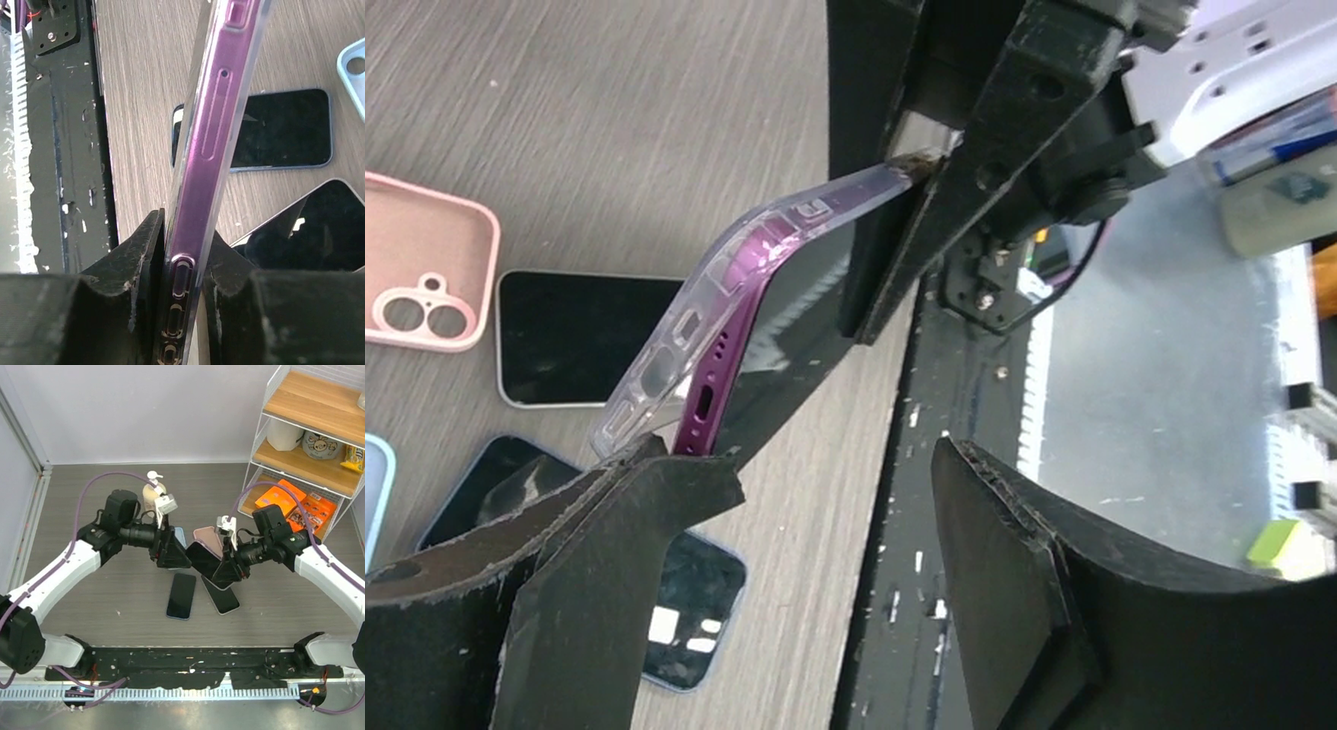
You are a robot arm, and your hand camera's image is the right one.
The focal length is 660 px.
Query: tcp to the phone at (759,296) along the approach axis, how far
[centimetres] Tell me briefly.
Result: Approximately 1.9 centimetres.
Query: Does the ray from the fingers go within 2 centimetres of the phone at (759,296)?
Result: no
